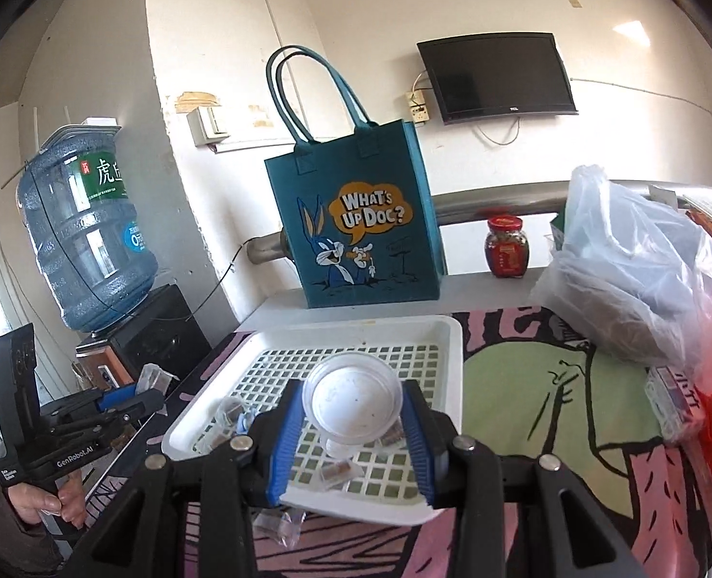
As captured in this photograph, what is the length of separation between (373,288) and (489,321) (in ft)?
0.699

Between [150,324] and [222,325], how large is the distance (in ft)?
0.580

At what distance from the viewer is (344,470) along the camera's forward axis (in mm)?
188

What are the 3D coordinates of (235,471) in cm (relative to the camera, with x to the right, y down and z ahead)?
(-3.2, 4.7, 6.2)

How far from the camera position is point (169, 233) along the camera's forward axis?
543 mm

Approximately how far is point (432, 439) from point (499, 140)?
1.562 m

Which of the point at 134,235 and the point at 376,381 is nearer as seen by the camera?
the point at 376,381

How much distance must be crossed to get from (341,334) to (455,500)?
33.2 centimetres

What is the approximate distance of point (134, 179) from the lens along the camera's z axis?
49.5cm

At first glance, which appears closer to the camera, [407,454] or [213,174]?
[407,454]

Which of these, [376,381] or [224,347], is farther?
[224,347]

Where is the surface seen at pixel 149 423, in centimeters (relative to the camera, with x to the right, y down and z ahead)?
(-31.5, 19.8, 33.3)

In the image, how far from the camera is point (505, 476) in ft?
0.209

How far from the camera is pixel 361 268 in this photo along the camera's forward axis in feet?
1.669

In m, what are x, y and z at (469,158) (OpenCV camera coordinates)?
(0.574, -0.670, 1.323)

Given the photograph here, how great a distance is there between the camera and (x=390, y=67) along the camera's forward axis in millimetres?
1202

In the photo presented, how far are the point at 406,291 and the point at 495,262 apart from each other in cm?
16.3

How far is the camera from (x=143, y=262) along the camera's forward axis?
46.6 centimetres

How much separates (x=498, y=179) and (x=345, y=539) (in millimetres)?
1564

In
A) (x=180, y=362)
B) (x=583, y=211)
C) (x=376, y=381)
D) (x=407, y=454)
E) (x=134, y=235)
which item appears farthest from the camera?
(x=180, y=362)

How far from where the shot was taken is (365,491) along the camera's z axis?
0.630 ft

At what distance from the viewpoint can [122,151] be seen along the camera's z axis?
0.466 meters

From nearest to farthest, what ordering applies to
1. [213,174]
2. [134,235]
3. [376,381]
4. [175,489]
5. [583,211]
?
[175,489], [376,381], [583,211], [134,235], [213,174]
